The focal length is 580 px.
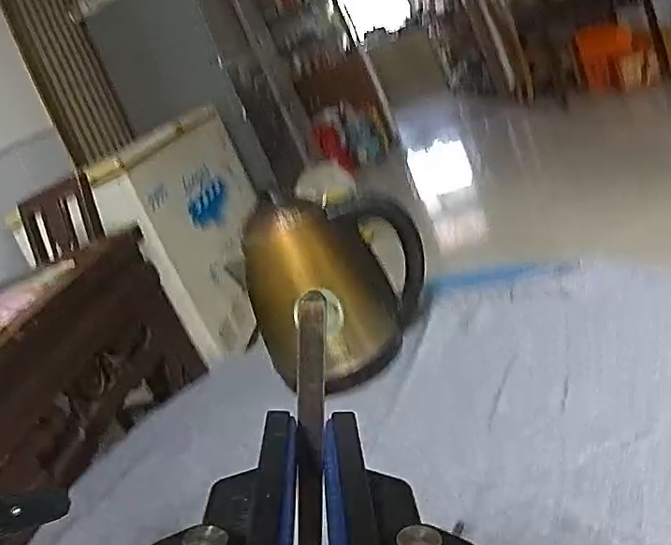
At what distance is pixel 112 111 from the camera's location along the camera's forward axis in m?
2.722

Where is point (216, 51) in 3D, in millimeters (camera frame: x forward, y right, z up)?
(2619, -569, 1077)

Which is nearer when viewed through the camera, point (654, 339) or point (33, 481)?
point (654, 339)

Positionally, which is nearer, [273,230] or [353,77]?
[273,230]

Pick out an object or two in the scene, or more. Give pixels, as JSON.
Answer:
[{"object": "kettle", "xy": [327, 291]}]

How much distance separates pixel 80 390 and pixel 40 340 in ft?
0.309

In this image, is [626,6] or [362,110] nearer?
[626,6]

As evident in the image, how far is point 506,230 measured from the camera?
2.260 metres

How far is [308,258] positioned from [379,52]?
4.264 meters

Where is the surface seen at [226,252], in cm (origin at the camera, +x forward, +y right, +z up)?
(218.0, -41.9, 7.7)

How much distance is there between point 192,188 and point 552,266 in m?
1.600

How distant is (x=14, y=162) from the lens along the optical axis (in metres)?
1.985

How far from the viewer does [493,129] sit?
3658 millimetres

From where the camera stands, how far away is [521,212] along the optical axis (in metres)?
2.381

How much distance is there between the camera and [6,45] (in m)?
2.043

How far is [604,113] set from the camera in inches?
125.15

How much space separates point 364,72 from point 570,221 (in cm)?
257.1

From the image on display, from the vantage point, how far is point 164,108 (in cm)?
275.7
